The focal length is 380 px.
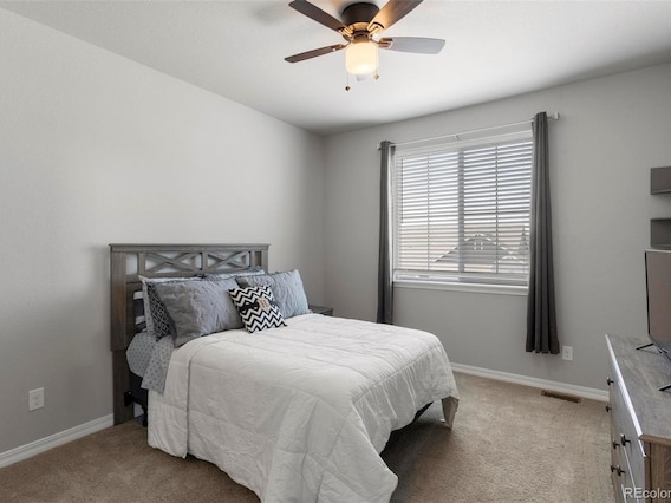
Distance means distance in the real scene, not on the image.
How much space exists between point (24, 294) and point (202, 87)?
207 centimetres

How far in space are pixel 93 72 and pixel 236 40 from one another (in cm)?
101

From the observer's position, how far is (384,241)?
13.5 ft

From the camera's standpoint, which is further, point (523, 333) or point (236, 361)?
point (523, 333)

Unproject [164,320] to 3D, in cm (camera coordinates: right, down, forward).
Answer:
(-113, 46, 246)

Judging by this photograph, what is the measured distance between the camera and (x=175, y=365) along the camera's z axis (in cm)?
223

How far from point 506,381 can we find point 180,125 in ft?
11.9

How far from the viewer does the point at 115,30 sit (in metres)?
2.32

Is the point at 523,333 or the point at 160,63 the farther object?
the point at 523,333

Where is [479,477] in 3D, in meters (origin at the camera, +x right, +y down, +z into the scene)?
(0.77, 1.21, 2.05)

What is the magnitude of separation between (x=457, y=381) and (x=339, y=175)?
261 centimetres

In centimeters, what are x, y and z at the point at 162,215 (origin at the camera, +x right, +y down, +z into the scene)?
(-137, -28, 294)

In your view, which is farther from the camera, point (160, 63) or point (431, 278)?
point (431, 278)

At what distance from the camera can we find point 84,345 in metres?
2.47

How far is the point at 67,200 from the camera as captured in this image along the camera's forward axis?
239 cm

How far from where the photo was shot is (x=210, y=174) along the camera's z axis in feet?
10.9

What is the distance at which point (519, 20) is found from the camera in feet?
7.50

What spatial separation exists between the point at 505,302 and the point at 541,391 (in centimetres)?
79

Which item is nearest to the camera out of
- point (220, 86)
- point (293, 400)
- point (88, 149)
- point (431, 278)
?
point (293, 400)

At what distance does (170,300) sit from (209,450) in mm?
922

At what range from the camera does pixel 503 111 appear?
3.54m

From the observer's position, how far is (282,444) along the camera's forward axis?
1.67 meters

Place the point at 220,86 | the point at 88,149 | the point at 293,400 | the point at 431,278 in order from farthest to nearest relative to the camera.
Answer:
1. the point at 431,278
2. the point at 220,86
3. the point at 88,149
4. the point at 293,400
